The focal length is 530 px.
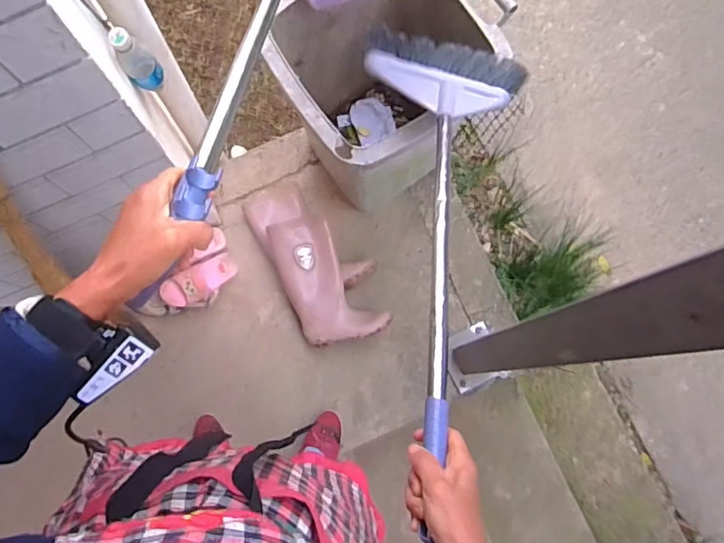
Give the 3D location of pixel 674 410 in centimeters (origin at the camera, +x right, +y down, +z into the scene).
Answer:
(93.7, 41.9, 168.0)

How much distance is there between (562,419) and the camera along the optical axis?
5.331ft

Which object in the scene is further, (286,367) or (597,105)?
(597,105)

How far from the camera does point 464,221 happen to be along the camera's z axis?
1386mm

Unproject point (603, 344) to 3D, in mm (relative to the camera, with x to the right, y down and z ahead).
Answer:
(271, 82, 624)

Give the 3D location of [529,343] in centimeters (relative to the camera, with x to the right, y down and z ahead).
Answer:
(24.8, 10.7, 81.6)

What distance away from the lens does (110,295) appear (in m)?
0.378

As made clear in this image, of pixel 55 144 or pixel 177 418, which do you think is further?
pixel 177 418

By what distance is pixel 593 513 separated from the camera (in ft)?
5.183

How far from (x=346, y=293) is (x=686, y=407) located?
113.1 cm

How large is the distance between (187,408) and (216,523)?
43.43 inches

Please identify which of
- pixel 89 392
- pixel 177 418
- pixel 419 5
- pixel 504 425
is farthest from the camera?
pixel 504 425

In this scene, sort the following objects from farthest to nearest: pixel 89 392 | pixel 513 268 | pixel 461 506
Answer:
pixel 513 268 → pixel 461 506 → pixel 89 392

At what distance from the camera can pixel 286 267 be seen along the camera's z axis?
4.227 feet

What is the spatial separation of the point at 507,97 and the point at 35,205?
0.823 m

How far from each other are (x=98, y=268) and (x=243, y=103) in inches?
62.21

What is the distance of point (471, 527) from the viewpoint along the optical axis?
18.10 inches

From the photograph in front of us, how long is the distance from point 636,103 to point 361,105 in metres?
1.037

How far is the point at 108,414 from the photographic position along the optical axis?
123.5 cm

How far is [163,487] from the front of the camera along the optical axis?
465 millimetres

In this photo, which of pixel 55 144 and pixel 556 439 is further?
pixel 556 439

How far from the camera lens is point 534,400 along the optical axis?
5.376 ft

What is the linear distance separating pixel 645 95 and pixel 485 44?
1.144 m
